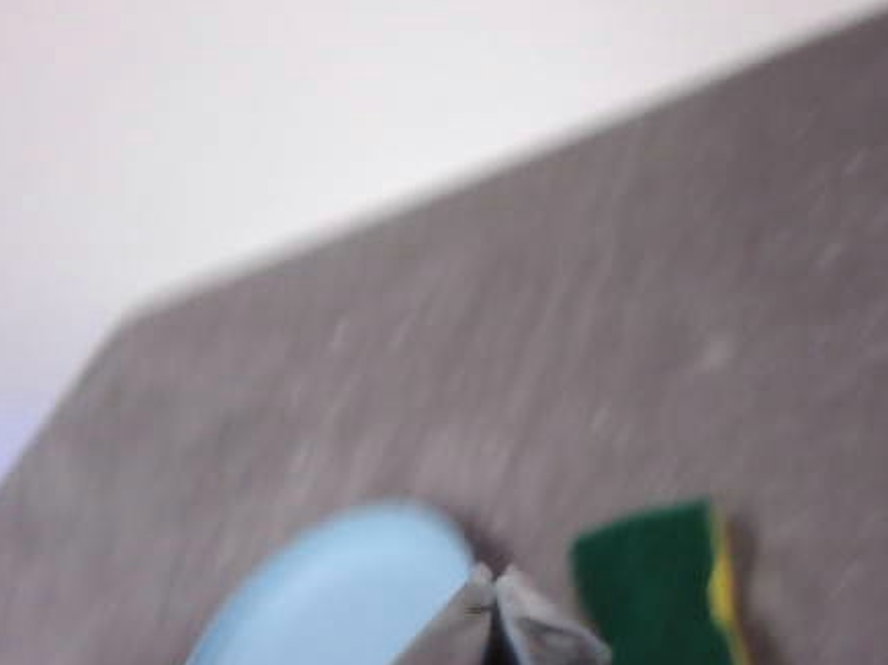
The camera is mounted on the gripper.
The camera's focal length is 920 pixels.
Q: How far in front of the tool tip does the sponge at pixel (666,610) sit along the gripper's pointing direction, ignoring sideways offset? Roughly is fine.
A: 0.21 m
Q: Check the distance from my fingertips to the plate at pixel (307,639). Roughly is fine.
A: 0.42 m
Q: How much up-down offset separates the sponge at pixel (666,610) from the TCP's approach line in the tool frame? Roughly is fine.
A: down by 0.13 m
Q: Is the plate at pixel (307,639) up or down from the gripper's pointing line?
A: down
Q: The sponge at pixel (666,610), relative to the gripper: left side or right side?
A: right
